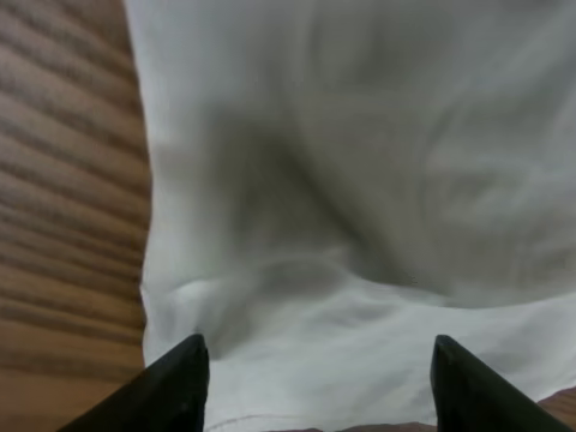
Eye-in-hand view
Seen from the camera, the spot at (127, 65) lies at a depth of 6.2 cm.
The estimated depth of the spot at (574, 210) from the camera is 9.8 cm.
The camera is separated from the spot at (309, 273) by 9.7 cm.
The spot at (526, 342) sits 14.1 cm from the camera.
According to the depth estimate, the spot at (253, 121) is 7.0 cm from the camera.
